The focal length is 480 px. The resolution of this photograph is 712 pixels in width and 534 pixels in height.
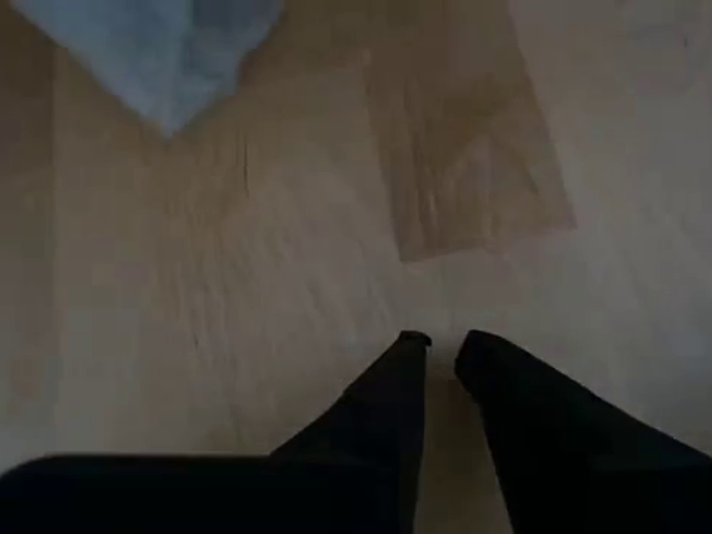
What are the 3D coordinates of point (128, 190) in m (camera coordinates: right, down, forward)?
(-0.057, -0.019, 0.128)

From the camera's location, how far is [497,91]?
0.119 metres

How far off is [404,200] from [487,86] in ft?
0.122

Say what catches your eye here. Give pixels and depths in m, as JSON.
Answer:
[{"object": "wrap", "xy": [180, 46], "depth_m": 0.132}, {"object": "tabletop", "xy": [439, 352], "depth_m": 0.105}]

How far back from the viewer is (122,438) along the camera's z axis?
4.36 inches

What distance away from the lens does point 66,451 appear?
0.368ft

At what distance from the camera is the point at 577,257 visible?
105 millimetres

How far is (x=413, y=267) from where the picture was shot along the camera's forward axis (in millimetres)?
111

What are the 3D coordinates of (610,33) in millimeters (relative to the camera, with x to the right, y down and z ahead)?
(66, -61, 118)

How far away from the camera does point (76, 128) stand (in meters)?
0.135

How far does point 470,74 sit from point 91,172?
0.101m

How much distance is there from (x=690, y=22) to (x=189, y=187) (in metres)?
0.135

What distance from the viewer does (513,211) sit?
0.110m

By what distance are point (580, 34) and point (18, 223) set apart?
0.498ft

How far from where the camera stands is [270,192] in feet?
0.398
